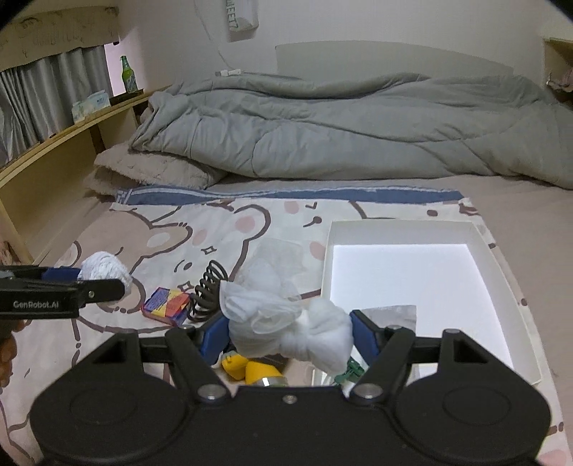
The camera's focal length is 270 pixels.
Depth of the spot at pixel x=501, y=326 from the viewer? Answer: 28.2 cm, roughly.
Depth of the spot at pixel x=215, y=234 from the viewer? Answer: 54.6 cm, roughly.
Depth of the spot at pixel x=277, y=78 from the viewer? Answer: 89.9 cm, roughly.
